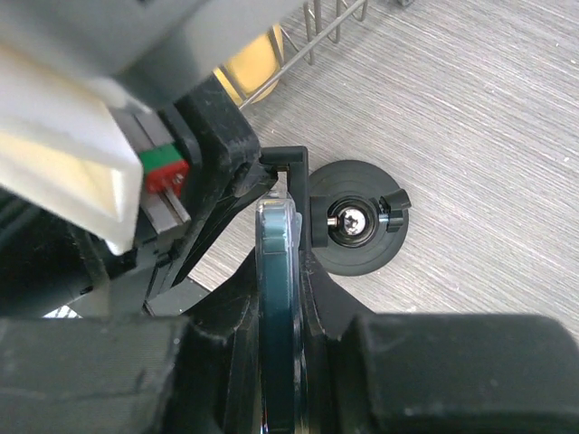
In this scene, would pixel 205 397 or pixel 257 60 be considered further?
pixel 257 60

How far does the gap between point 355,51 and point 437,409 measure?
37.2 centimetres

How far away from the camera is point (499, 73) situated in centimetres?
33.4

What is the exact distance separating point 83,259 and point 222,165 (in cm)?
4.3

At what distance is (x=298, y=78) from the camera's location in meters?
0.36

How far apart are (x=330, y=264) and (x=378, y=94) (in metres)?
0.17

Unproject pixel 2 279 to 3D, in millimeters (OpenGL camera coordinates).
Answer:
(-59, -13, -72)

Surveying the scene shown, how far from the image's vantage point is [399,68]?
34.5 cm

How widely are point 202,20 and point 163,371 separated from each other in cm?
3.6

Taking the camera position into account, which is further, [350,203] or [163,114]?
[350,203]

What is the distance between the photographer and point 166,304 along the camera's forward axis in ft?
1.22

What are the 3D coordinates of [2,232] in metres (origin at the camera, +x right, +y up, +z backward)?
(-0.057, -0.003, -0.069)

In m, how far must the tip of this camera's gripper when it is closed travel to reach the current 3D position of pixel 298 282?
0.05

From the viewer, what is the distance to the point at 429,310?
0.34m

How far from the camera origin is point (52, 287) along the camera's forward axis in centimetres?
8.1

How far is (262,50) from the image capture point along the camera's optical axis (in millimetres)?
237

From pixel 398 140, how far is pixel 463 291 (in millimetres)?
159

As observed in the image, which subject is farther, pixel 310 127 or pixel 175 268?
pixel 310 127

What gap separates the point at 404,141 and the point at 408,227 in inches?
3.30

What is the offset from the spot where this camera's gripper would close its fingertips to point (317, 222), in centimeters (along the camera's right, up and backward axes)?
(1.5, 1.5, -1.7)

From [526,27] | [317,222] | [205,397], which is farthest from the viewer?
[526,27]

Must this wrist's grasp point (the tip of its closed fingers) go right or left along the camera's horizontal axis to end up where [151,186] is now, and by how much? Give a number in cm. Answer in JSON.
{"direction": "left", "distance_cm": 2.1}

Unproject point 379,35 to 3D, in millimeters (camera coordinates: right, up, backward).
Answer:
(87, 179, -347)

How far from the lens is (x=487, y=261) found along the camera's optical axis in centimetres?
33.5

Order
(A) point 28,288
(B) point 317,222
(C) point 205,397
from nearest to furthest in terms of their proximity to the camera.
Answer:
(C) point 205,397 < (A) point 28,288 < (B) point 317,222

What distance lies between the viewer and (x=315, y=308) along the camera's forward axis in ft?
0.28

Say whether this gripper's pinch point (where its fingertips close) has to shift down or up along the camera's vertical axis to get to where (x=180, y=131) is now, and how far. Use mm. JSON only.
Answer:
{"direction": "up", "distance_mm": 34}
